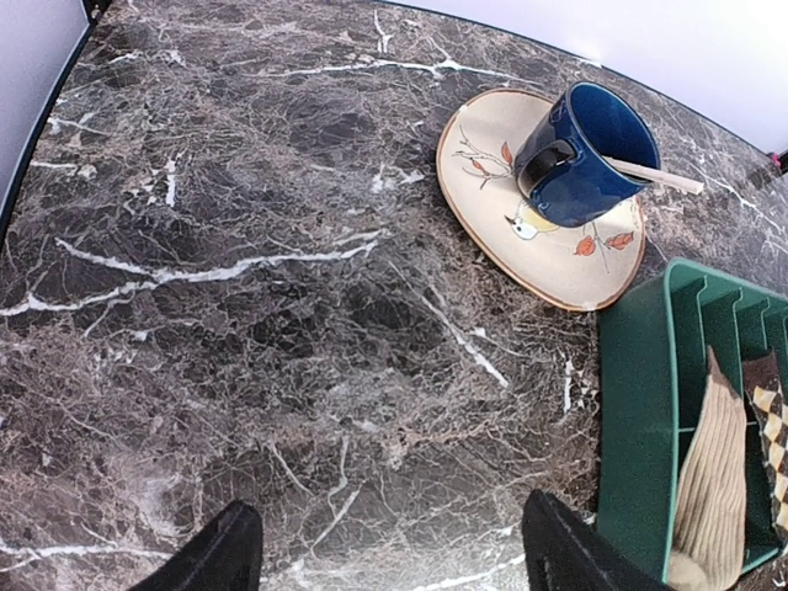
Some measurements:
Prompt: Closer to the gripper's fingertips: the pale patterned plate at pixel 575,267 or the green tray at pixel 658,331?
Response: the green tray

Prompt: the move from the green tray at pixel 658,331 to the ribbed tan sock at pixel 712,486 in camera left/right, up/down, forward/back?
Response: right 5.4 cm, down 11.1 cm, back 1.9 cm

